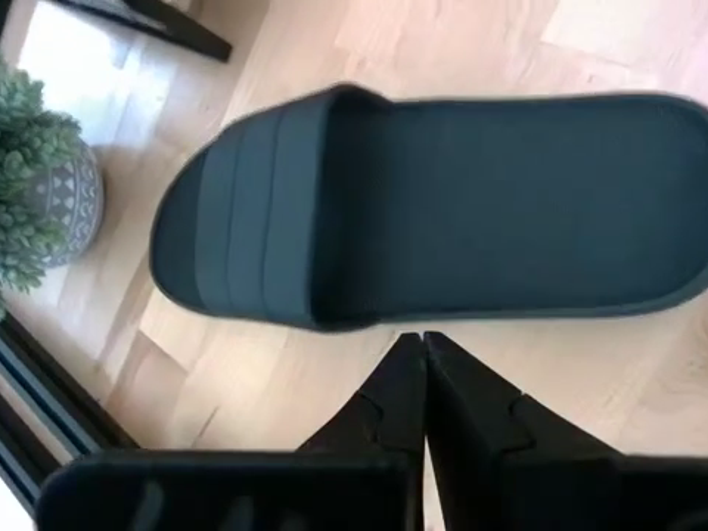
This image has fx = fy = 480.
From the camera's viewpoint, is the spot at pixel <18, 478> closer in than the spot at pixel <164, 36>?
No.
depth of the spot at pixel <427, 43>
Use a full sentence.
The spot at pixel <427, 43> appears at a camera distance of 20.8 cm.
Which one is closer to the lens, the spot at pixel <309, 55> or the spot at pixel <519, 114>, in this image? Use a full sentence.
In this photo, of the spot at pixel <309, 55> and the spot at pixel <519, 114>, the one closer to the camera is the spot at pixel <519, 114>.
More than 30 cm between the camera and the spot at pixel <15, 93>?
No.
